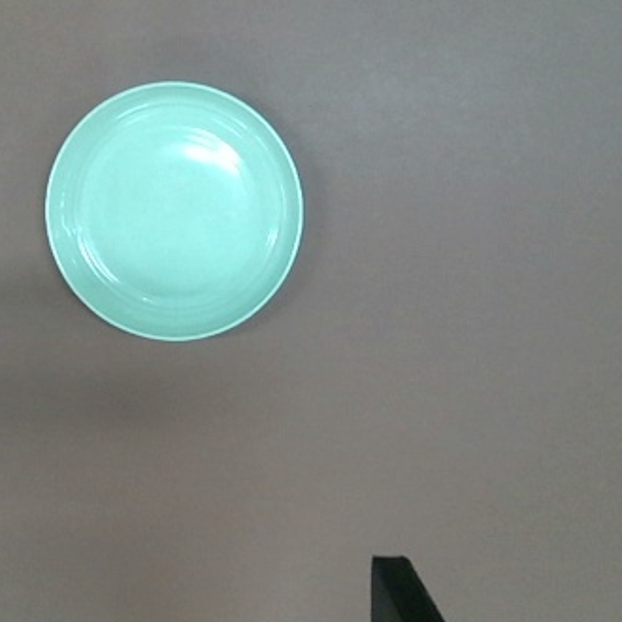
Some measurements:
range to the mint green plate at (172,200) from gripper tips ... 44.2 centimeters
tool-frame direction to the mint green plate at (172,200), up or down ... up
